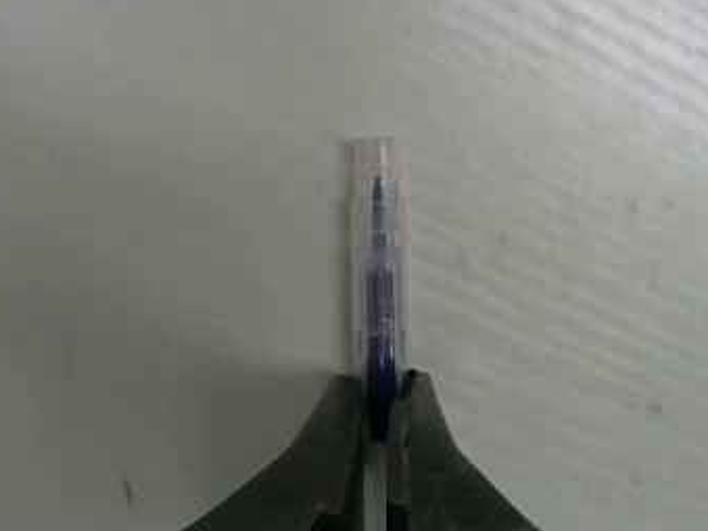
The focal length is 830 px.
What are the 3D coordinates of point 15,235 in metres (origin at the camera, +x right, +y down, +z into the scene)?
(-0.058, -0.005, 0.145)

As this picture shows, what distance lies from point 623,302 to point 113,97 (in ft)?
0.317

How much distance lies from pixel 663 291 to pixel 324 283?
62mm

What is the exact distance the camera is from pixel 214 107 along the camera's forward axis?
0.142 meters

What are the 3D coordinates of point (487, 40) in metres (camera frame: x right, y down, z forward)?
(0.023, -0.038, 0.141)

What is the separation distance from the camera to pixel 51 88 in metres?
0.141

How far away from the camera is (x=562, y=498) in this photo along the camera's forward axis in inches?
6.13

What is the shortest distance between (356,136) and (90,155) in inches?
1.77

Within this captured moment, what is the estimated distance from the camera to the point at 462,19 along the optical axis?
0.461ft

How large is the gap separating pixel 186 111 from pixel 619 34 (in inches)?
2.98

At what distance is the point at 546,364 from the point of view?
0.151 metres

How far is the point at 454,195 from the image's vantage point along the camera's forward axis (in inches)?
5.73

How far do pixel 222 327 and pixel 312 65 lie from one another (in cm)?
4.8

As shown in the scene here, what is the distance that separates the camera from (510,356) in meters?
0.151

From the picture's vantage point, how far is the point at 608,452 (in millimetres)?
154

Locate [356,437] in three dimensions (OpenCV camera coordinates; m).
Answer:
(0.000, 0.023, 0.110)

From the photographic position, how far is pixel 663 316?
15.0 cm

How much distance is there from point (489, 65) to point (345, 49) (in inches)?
0.98
